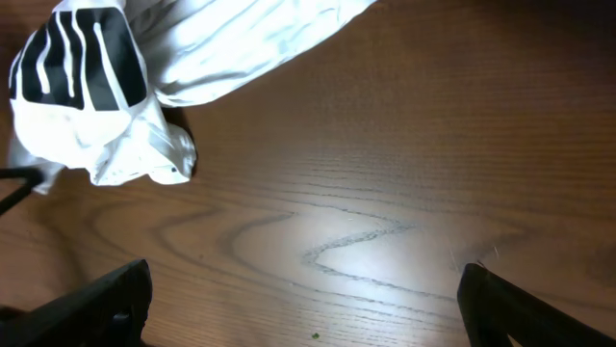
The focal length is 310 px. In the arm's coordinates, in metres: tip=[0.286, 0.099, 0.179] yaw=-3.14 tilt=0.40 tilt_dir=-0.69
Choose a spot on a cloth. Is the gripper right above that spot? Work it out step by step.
Cloth: pixel (120, 58)
Spot straight below the gripper: (374, 176)
Error right in the picture ≈ -0.203 m
Error up in the picture ≈ 0.097 m
Picture right, in the arm's axes = (cos(yaw), sin(yaw)) = (cos(-3.14), sin(-3.14)) = (-1.000, -0.002)
Picture up, in the arm's axes = (-sin(yaw), cos(yaw)) = (0.002, -1.000)
Move = error right × picture right + error up × picture up = -0.203 × (-1.000, -0.002) + 0.097 × (0.002, -1.000) = (0.203, -0.097) m
Goal = tip + move = (0.286, 0.099) + (0.203, -0.097) = (0.489, 0.002) m
Length of the move = √(0.203² + (-0.097)²) = 0.225 m
Lined up (within 0.02 m)? 0.225 ≥ 0.02, so no
